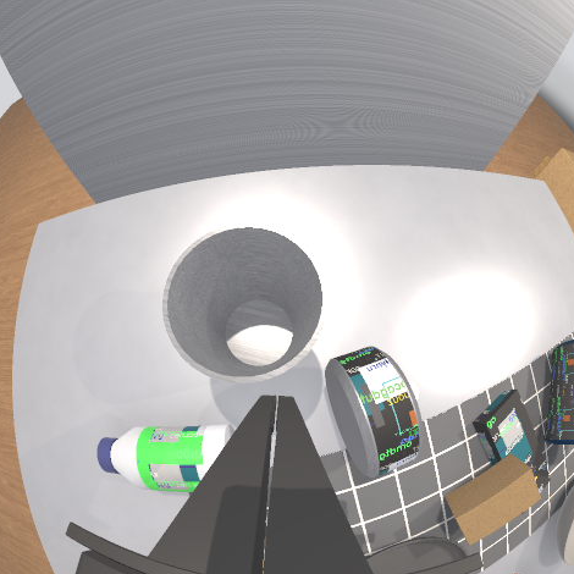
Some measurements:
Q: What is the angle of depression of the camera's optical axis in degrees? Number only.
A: 69
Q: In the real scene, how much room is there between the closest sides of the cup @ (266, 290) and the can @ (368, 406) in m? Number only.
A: 0.020
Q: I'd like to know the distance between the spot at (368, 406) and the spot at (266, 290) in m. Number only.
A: 0.120
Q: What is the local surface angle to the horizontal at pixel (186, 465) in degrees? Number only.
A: 3
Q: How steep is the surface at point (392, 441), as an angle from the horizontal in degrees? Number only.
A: 18
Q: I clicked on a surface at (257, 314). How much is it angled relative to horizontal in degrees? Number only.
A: 0
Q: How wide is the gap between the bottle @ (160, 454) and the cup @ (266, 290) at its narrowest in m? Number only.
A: 0.040
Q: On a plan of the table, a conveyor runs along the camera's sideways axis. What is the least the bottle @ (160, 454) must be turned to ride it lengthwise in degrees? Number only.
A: 8
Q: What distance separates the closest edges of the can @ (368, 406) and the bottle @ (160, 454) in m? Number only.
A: 0.076
